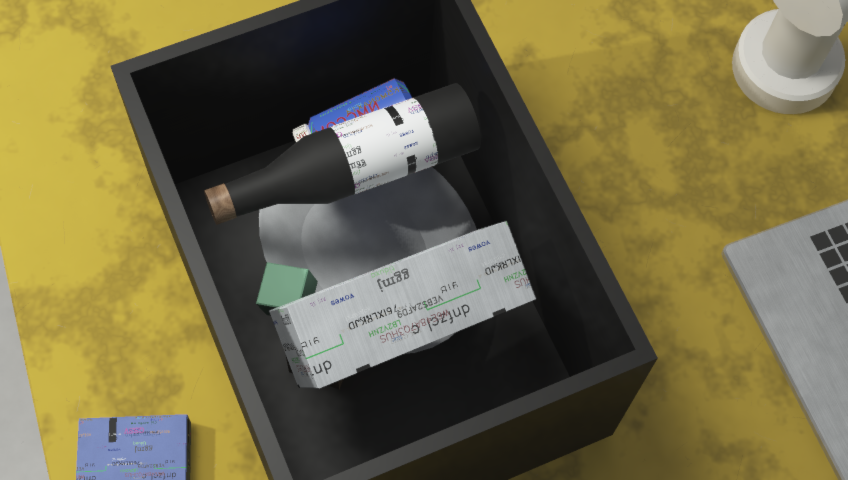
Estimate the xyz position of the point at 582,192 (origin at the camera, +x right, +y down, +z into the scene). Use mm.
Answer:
(154, -46, 1334)

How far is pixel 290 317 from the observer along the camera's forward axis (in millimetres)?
1059

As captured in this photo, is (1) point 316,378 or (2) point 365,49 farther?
(2) point 365,49

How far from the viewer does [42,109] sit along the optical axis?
1352 millimetres

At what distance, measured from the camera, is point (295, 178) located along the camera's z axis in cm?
111.8

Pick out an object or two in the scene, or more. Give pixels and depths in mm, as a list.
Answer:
- bottle [357, 155]: 1122 mm
- block [284, 286]: 1140 mm

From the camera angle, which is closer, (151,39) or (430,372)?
(430,372)

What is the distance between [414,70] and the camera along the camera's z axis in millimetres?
1319

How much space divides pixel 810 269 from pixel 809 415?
0.143 metres

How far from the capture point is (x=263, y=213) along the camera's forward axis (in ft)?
3.954

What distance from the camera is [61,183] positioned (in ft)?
4.335

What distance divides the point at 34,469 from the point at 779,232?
1.249 m

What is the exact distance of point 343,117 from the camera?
1.197 metres

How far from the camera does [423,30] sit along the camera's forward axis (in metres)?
1.258

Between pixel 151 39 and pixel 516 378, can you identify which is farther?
pixel 151 39

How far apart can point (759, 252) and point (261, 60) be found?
502 millimetres

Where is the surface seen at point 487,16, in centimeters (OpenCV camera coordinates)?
(6.5, -23.0, 141.0)

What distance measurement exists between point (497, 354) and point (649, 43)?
37.5 centimetres
